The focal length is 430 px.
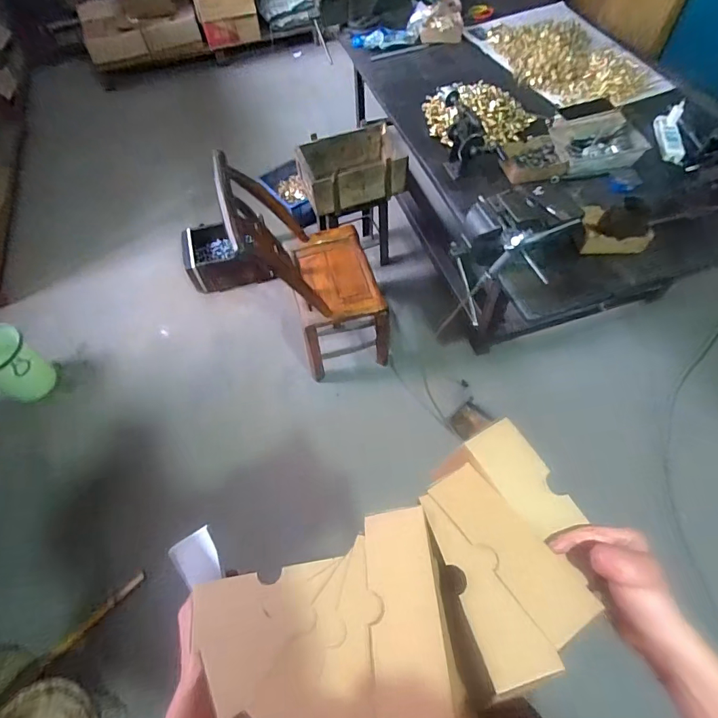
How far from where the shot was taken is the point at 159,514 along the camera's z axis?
1594 mm

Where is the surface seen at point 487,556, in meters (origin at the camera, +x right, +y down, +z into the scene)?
(0.114, 0.175, 0.383)

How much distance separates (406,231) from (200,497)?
1.442 m

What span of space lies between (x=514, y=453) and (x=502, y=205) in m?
0.795

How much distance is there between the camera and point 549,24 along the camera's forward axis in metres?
1.695

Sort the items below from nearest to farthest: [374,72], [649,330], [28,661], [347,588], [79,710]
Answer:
[347,588], [79,710], [28,661], [649,330], [374,72]

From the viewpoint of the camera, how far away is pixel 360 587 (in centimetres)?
37.9

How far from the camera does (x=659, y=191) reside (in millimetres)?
1236

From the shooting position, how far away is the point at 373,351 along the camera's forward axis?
66.63 inches

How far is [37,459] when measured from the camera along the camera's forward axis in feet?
5.344

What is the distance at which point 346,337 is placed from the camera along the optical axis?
5.597 ft

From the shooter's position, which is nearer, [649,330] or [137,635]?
[137,635]

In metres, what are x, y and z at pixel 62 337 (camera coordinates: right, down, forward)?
(-1.353, -0.098, 1.976)

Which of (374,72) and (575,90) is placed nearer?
(575,90)

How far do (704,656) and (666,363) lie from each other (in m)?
1.548

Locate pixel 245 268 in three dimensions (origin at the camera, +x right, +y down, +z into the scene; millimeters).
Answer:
(-485, -387, 1847)

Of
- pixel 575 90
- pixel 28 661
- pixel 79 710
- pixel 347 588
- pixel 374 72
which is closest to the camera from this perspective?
pixel 347 588

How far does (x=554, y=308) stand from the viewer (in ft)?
3.600

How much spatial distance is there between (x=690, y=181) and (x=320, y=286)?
1.163 meters

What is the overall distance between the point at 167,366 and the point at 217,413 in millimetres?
330

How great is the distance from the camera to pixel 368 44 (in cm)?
196.4

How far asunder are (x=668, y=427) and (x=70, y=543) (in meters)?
2.137

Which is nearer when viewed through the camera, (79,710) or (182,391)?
(79,710)
